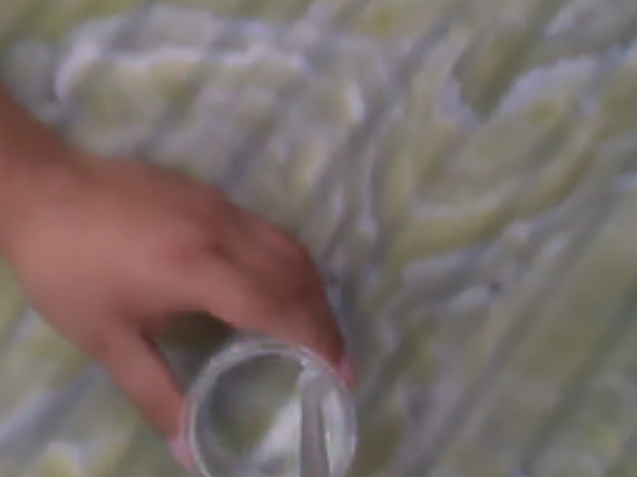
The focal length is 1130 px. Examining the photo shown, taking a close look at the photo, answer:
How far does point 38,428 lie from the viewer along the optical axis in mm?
539

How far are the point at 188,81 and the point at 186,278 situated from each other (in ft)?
0.386

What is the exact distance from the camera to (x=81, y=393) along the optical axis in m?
0.540

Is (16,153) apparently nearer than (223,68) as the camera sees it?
Yes

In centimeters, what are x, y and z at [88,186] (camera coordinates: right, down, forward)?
(-9.8, -2.2, 48.1)

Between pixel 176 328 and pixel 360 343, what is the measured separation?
0.089 metres

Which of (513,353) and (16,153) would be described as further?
(513,353)

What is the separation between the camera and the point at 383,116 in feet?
1.792

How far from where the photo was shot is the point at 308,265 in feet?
1.644

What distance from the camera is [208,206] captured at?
0.483m

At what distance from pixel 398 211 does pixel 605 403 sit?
0.140 metres

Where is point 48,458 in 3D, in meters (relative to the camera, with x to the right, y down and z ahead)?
(-0.127, 0.103, 0.539)

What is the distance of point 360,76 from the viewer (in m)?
0.545

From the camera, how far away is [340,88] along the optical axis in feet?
1.786

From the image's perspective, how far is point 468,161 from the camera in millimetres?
550

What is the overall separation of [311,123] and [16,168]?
0.142 meters

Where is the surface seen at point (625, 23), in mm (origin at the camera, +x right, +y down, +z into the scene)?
(152, -106, 554)

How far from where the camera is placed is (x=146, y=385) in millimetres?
488

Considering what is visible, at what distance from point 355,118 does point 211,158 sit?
73mm

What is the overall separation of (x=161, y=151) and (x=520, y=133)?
0.175 m

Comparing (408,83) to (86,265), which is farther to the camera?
(408,83)
